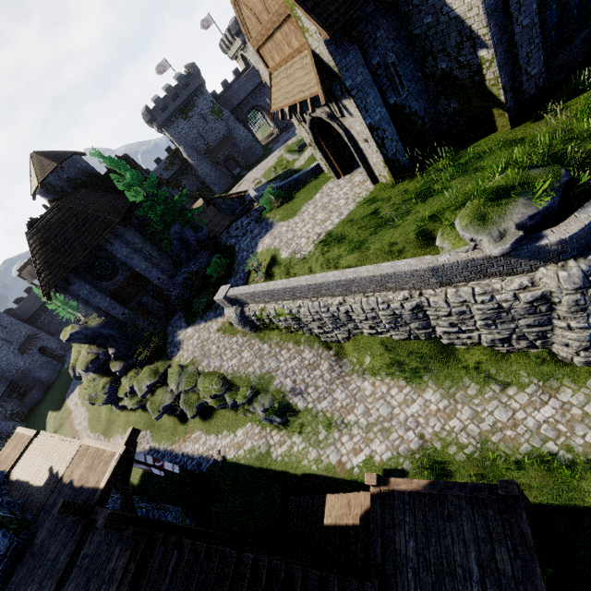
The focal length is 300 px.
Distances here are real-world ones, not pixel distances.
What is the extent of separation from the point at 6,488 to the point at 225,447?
35.6 ft

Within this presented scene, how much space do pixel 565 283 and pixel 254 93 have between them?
62.3m

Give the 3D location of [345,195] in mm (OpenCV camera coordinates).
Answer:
(2585, -5147, 15180)

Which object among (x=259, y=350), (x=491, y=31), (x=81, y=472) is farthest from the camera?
(x=259, y=350)

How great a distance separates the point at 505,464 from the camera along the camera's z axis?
28.9 feet

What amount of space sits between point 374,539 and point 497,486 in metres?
3.03

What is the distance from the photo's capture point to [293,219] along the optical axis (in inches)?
688

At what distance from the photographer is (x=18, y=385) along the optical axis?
152 feet

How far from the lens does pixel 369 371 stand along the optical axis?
13141 millimetres

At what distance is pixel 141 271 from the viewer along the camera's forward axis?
70.7 feet

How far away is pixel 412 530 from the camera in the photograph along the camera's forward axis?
21.8 feet

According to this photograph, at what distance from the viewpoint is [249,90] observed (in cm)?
5434

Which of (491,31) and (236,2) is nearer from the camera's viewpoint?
(491,31)

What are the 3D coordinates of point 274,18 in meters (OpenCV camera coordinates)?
(-0.75, -10.00, 10.68)

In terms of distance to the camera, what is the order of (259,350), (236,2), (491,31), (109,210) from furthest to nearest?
(109,210), (259,350), (236,2), (491,31)

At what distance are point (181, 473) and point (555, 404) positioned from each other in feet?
52.7

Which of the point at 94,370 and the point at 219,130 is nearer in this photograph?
the point at 94,370

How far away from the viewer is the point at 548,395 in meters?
9.16

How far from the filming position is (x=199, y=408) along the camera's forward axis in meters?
17.8

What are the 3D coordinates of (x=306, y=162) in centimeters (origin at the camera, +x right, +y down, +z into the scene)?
(103, -1281, 2856)

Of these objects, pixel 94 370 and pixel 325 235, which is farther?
pixel 94 370

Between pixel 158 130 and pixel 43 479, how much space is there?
58.6 meters

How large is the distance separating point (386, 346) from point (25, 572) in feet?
47.1
